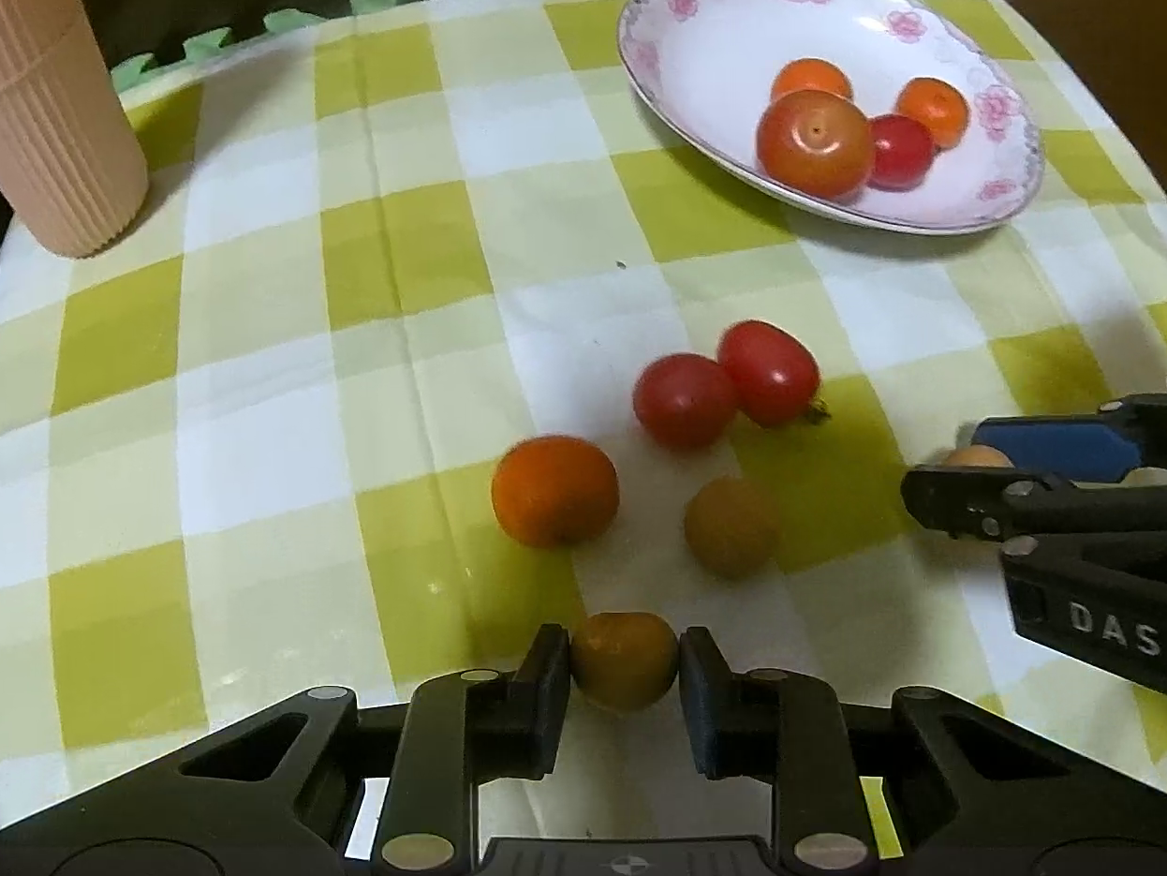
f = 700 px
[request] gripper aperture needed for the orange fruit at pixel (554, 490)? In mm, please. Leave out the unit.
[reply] 32
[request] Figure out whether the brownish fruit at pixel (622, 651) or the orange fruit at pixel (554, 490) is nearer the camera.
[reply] brownish fruit
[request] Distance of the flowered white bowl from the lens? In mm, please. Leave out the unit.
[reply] 264
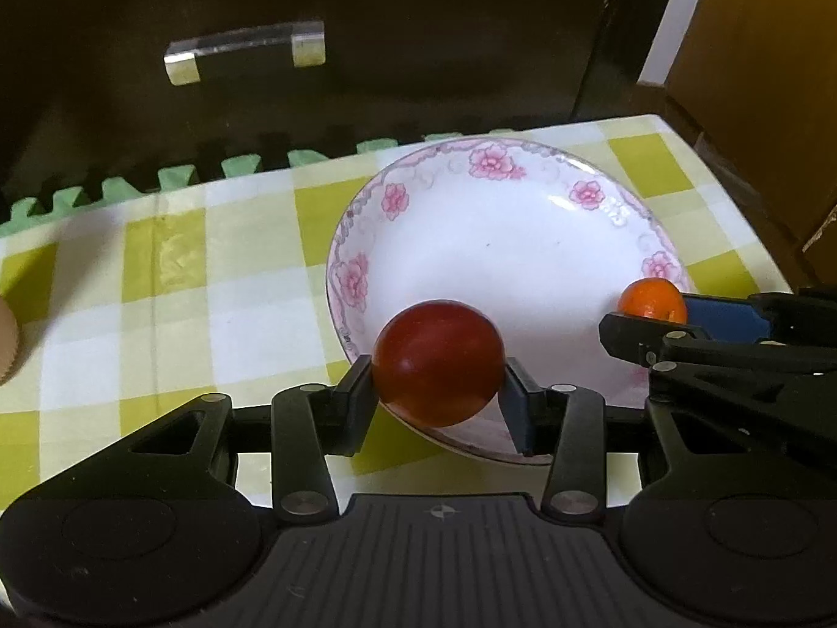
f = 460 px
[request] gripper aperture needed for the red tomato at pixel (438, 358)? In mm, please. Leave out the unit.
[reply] 37
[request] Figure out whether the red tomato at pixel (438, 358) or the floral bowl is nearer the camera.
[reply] red tomato
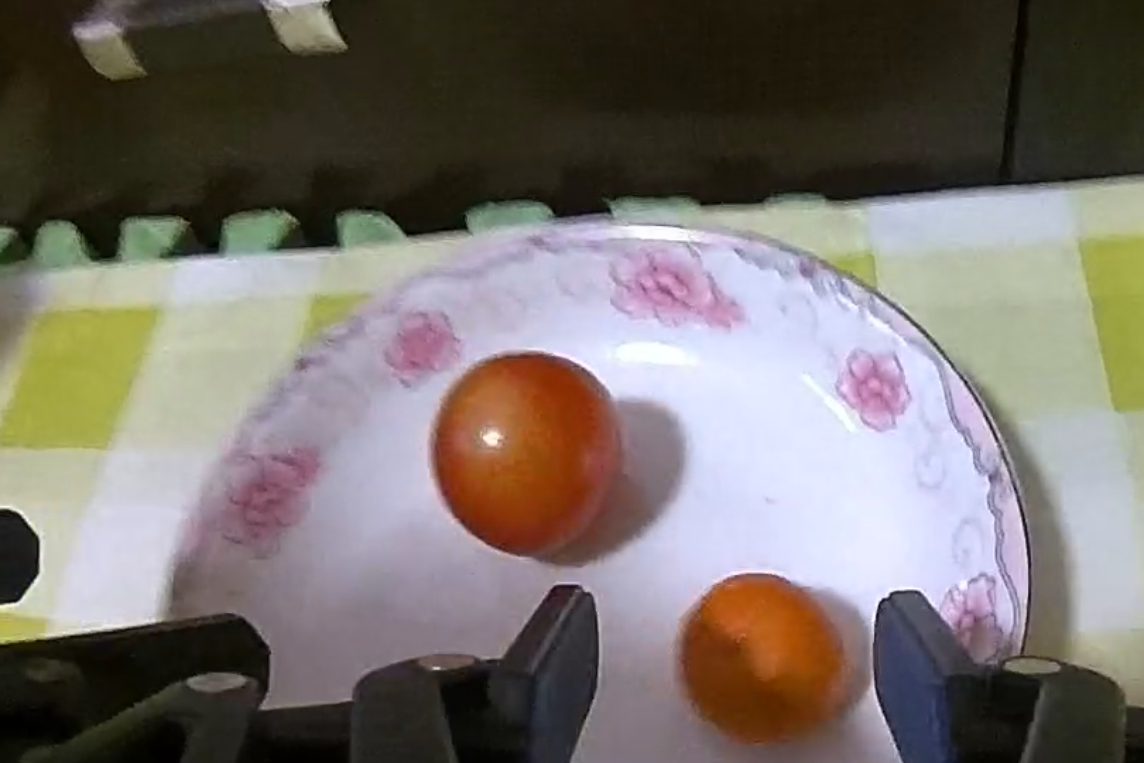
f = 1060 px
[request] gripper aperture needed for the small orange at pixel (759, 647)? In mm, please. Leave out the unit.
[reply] 30
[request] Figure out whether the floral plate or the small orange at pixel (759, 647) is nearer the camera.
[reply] small orange
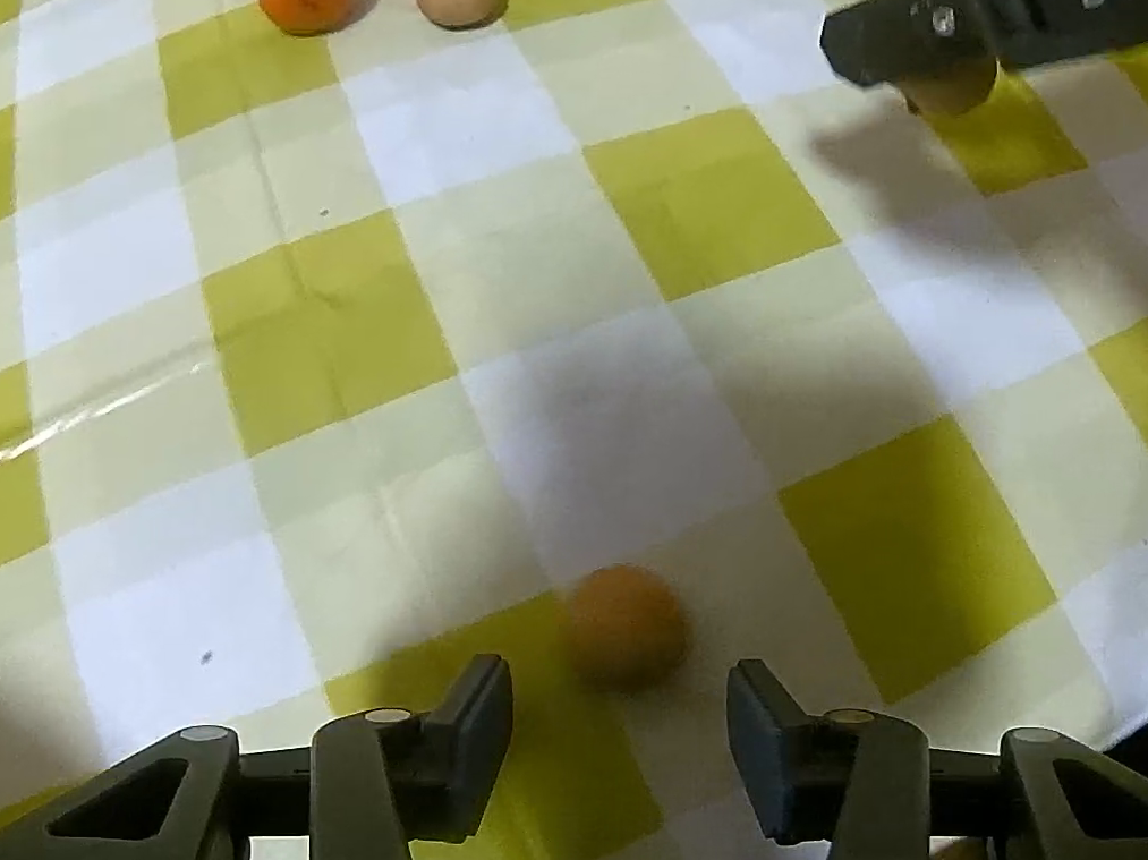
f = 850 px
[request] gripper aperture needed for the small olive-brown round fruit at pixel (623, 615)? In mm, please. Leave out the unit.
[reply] 26
